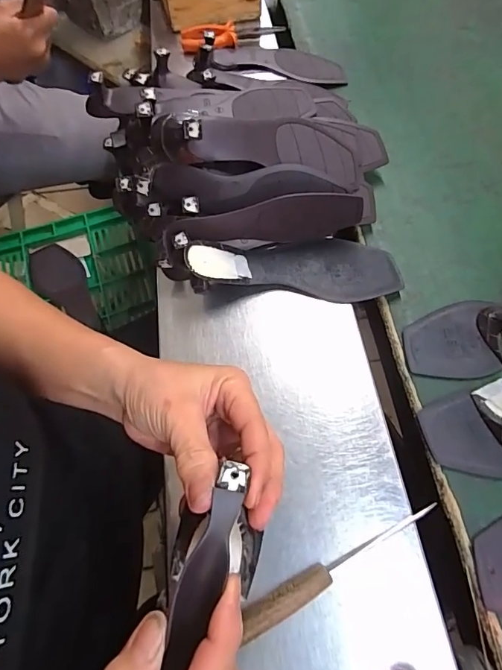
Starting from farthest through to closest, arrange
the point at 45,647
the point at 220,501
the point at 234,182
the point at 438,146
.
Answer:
the point at 438,146
the point at 234,182
the point at 45,647
the point at 220,501

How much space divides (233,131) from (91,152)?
412mm

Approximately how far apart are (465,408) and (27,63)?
66.6 cm

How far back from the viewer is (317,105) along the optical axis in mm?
485

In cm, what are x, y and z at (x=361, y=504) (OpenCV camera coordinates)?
(9.4, 13.2, 36.4)

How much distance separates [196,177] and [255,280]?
0.123 meters

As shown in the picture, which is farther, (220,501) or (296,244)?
(296,244)

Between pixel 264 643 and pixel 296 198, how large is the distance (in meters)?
0.355

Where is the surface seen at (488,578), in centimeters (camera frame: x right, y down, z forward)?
(19.1, 18.6, 35.4)

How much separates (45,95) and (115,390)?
644 mm

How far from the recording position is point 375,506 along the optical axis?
14.32 inches

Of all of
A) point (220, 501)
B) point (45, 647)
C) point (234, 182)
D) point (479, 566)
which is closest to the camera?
point (220, 501)

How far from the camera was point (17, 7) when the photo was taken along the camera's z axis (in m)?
0.494

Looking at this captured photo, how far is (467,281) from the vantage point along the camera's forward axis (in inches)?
17.67

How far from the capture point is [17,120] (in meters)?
0.670

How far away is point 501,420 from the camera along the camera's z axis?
1.272 ft

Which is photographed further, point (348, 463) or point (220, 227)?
point (220, 227)

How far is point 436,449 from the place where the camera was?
39.2cm

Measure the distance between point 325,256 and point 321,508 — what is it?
0.242 m

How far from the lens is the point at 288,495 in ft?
1.207

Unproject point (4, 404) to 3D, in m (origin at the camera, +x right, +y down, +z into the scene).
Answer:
(-0.135, 0.034, 0.253)

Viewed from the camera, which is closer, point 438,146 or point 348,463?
point 348,463

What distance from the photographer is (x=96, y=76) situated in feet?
1.511
